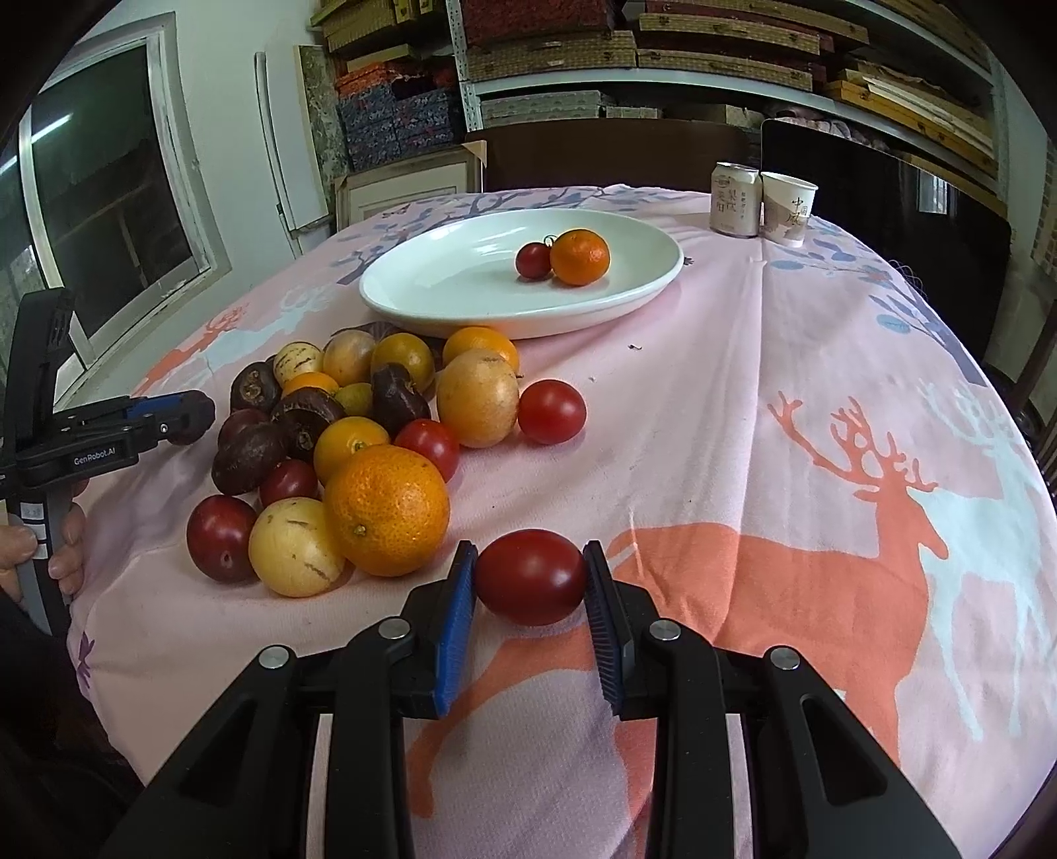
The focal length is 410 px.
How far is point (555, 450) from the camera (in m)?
0.18
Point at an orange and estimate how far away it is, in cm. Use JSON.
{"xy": [387, 505], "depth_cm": 12.4}
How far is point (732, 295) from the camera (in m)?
0.28
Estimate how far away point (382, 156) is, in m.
1.24
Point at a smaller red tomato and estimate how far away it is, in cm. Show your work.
Location: (423, 437)
Opposite edges: (406, 425), (458, 463)
Apparent span = √((458 - 406)² + (463 - 425)²) = 64 px
Actual span ≈ 2.7 cm
Depth = focal length · actual span / apparent span = 410 · 2.7 / 64 = 17.3 cm
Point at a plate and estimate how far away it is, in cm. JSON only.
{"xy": [449, 279], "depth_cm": 33.2}
